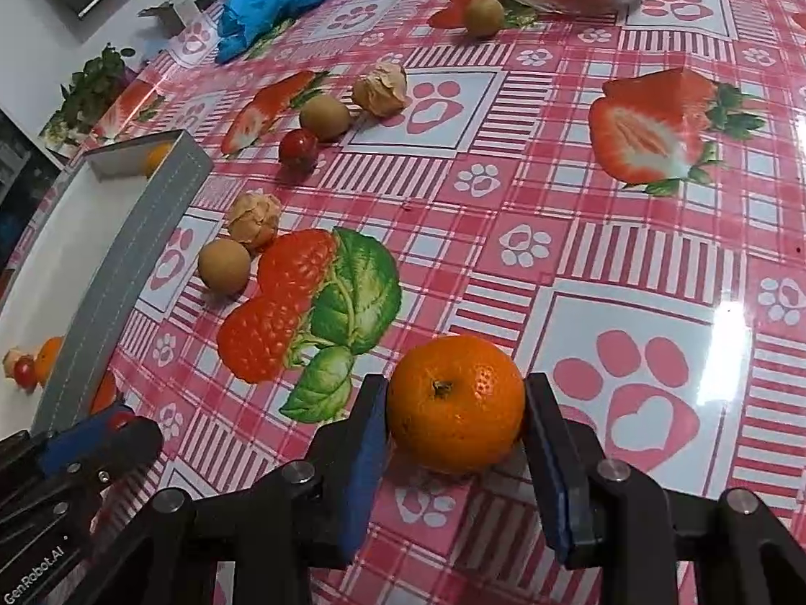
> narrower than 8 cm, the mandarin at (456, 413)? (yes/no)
yes
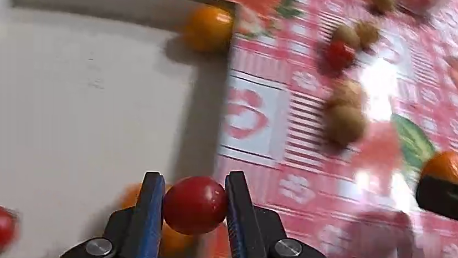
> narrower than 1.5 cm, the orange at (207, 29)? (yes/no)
no
